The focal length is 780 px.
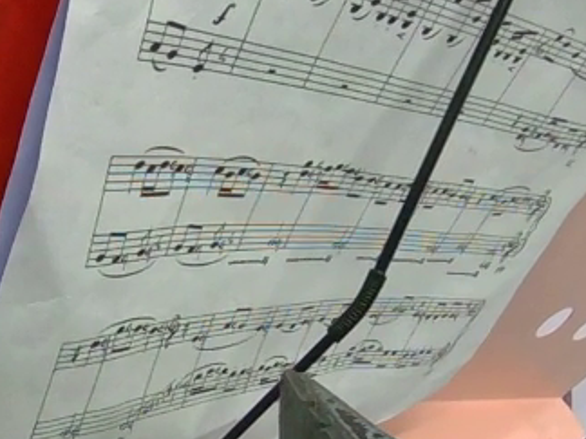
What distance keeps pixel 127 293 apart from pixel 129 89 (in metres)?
0.048

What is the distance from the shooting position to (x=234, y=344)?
0.206m

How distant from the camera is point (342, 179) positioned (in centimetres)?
19.7

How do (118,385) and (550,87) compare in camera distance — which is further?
(550,87)

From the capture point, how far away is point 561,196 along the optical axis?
0.273 meters

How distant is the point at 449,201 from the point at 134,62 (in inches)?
4.79

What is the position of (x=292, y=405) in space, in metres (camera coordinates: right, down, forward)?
(0.000, 0.032, 0.134)

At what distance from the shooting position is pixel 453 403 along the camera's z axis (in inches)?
15.05

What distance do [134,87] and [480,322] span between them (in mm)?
186

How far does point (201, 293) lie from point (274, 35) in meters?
0.064

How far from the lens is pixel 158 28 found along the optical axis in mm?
138

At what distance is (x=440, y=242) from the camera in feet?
0.807

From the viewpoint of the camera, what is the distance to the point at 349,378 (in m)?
0.262

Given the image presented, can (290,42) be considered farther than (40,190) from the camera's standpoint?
Yes

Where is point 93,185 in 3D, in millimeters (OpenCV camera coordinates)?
(-39, -7, 147)

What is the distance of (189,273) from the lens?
17.9 centimetres

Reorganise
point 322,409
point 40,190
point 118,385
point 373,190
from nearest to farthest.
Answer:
point 322,409 < point 40,190 < point 118,385 < point 373,190

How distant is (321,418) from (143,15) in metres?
0.074

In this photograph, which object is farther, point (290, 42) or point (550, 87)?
point (550, 87)

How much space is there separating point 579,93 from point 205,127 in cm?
12.4

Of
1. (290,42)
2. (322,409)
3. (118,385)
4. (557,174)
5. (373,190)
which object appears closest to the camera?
(322,409)

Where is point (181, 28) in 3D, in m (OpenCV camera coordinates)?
(-0.020, -0.034, 0.142)

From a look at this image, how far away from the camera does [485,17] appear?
0.191 metres
